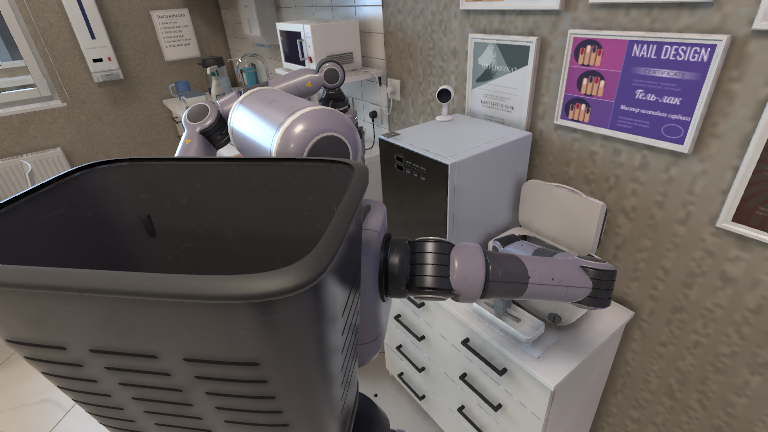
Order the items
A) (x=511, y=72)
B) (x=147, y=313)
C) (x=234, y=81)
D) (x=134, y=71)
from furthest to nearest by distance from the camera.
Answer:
(x=234, y=81)
(x=134, y=71)
(x=511, y=72)
(x=147, y=313)

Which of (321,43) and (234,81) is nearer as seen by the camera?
(321,43)

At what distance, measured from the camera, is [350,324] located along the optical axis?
45.0 centimetres

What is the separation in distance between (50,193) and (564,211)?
3.609 ft

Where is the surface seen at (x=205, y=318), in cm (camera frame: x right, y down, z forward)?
(-13.4, 7.7, 29.4)

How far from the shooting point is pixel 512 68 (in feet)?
3.843

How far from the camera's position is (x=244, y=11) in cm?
239.1

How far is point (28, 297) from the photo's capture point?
311 millimetres

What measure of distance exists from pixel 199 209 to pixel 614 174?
39.75 inches

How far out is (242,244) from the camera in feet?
1.805

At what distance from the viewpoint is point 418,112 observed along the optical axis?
63.34 inches

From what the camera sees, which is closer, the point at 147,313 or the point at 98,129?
the point at 147,313

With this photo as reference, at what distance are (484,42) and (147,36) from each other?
2.802 meters

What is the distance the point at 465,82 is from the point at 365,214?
91.1 centimetres

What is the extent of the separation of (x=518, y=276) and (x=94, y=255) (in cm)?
60.7

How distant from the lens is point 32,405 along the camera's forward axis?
1.817 m

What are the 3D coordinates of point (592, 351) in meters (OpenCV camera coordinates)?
(0.531, 0.345, 1.003)

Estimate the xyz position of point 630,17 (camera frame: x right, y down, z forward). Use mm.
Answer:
(562, -453, 897)

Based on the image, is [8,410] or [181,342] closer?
[181,342]

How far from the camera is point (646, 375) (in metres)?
1.170

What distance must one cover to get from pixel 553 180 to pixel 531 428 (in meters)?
0.712

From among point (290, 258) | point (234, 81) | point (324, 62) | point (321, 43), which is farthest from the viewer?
point (234, 81)

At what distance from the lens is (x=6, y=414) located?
5.853 ft
